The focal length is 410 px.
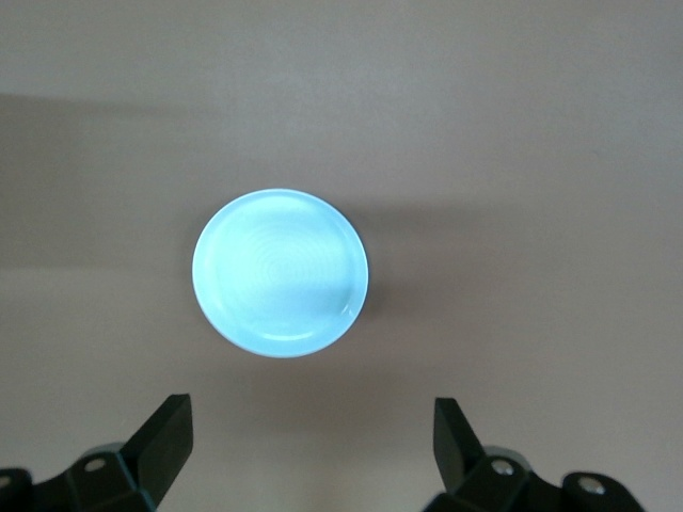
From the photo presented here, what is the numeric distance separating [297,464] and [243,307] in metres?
0.215

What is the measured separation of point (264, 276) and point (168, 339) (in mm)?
136

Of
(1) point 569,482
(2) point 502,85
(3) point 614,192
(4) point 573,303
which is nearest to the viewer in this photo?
(1) point 569,482

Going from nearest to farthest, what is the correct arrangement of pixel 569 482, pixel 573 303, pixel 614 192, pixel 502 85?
pixel 569 482 < pixel 502 85 < pixel 614 192 < pixel 573 303

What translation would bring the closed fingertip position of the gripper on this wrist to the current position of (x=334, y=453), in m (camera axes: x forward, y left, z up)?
(0.345, 0.001, -0.183)

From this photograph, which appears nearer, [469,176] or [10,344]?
[469,176]

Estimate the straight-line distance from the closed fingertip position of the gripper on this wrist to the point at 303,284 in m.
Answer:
0.294

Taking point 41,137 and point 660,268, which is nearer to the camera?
point 41,137

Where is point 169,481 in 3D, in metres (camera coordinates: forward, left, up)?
(0.129, 0.055, -0.071)

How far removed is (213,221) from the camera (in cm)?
43.2

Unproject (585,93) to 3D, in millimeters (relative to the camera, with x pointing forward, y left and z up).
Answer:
(409, -241, 165)

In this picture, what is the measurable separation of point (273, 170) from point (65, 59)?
0.734 ft

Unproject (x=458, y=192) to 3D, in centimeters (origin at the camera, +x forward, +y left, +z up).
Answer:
(43.2, -12.0, 6.8)

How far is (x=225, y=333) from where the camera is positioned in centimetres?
46.1

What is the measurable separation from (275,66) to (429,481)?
0.516 meters

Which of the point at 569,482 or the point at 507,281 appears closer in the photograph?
the point at 569,482

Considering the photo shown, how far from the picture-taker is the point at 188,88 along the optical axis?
0.404 meters

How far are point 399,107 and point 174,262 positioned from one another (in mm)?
288

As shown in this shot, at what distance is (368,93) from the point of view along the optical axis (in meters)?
0.407

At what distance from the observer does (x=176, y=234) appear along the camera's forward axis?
439mm

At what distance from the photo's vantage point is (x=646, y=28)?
39.6 cm

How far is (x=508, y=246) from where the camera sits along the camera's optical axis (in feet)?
1.468

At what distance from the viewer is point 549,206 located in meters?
0.437

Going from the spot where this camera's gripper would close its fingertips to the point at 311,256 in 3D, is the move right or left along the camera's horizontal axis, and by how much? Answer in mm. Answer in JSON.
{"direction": "left", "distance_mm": 25}

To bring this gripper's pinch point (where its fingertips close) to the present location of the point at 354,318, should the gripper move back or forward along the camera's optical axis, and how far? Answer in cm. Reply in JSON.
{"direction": "forward", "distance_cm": 29.4}

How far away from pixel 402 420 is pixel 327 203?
27.8 centimetres

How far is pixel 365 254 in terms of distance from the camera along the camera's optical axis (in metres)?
0.447
